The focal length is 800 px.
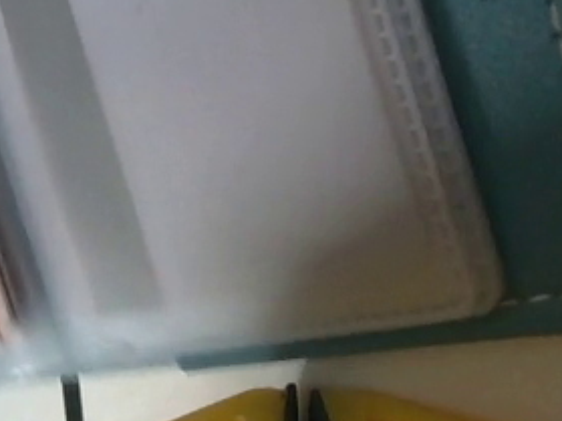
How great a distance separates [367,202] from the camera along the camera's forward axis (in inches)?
3.01

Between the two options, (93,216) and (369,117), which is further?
(93,216)

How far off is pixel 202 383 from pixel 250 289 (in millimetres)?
24

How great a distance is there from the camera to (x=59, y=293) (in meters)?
0.102

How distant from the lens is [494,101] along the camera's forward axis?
70mm

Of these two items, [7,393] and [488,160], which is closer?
[488,160]

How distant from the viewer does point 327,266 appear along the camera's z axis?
0.264 ft

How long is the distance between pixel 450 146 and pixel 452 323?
1.9 cm

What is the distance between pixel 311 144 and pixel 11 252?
4.7 cm

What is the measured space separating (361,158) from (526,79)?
0.017m

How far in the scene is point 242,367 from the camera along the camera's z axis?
99 millimetres

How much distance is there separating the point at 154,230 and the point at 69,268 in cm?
1.6

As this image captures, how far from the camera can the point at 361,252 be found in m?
0.078

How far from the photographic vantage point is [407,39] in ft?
0.233

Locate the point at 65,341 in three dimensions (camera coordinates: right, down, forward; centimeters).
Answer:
(-2.8, 1.7, 10.5)

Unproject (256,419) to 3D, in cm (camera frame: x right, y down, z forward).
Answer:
(-0.2, 2.1, 8.2)

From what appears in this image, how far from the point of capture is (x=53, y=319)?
0.340ft

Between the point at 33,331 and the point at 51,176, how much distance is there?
0.86 inches

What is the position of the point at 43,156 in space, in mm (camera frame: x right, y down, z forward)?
(-29, -7, 97)

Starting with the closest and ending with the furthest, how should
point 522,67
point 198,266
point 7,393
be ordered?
point 522,67, point 198,266, point 7,393

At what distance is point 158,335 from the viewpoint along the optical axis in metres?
0.095

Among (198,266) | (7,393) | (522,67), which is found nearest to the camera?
(522,67)
